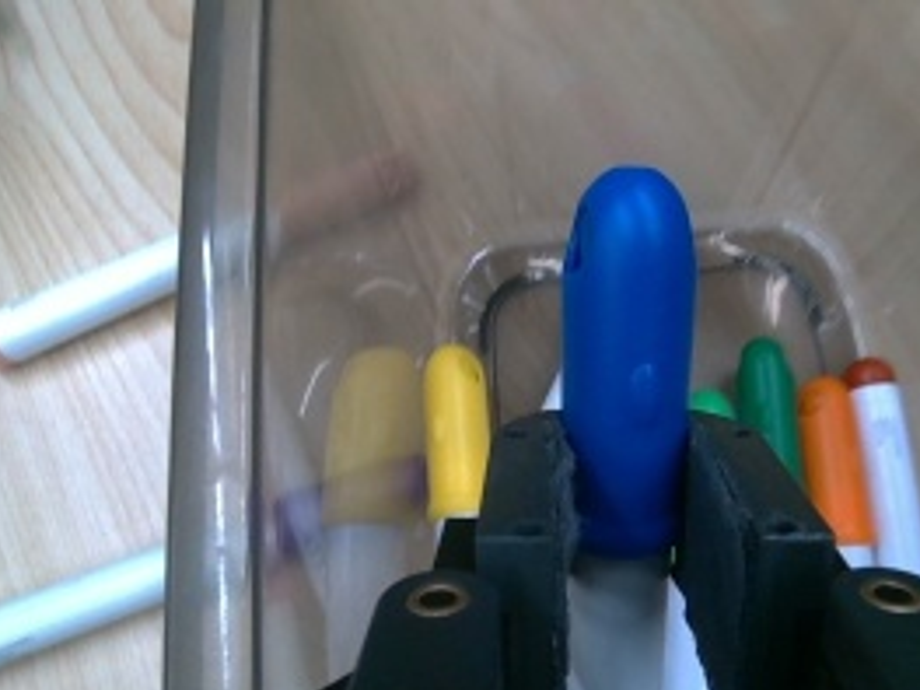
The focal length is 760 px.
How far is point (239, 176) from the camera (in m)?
0.096
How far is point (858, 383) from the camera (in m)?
0.210
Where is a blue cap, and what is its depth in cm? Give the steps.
Location: (624, 373)
Opposite edges: (629, 169), (629, 558)
Size in pixels = 558 - 169 = 389 px
Real size: about 5.0 cm
Depth = focal length * real size / size in pixels = 760 * 5.0 / 389 = 9.8 cm
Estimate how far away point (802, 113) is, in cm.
25.2
